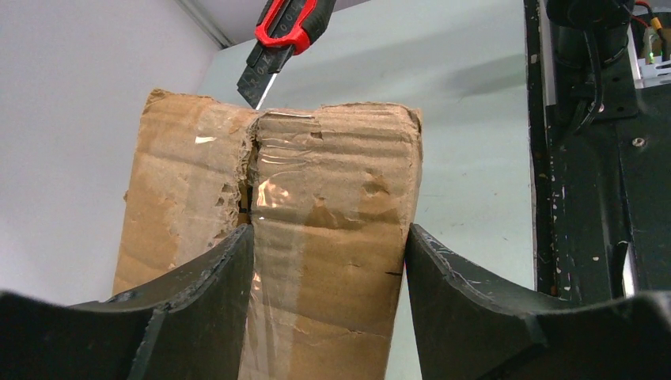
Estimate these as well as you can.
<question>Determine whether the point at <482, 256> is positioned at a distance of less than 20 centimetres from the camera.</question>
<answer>no</answer>
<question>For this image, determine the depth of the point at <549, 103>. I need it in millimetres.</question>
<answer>402 millimetres</answer>
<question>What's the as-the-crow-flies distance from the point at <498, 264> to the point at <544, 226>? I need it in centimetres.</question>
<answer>6.2 centimetres</answer>
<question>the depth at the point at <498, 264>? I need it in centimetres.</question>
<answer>35.6 centimetres</answer>
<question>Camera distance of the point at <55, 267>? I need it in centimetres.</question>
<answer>58.4 centimetres</answer>
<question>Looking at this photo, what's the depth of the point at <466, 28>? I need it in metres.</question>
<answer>0.522 metres</answer>
